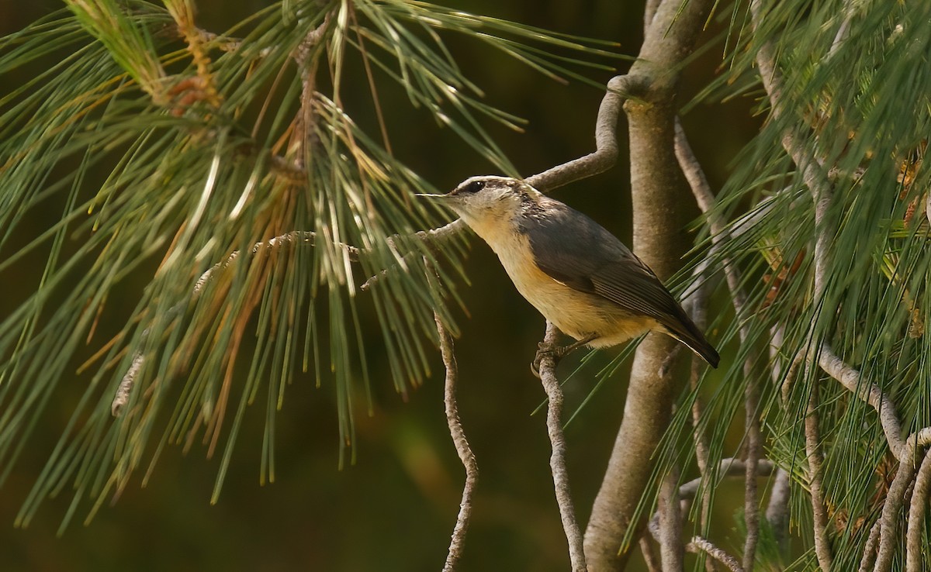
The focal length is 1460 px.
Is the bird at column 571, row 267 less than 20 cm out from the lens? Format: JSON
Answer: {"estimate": false}
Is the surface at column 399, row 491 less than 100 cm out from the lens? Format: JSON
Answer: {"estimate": true}
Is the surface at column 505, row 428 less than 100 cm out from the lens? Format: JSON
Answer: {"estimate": true}
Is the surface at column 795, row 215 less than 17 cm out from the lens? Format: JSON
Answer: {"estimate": false}
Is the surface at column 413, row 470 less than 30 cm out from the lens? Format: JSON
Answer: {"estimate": false}
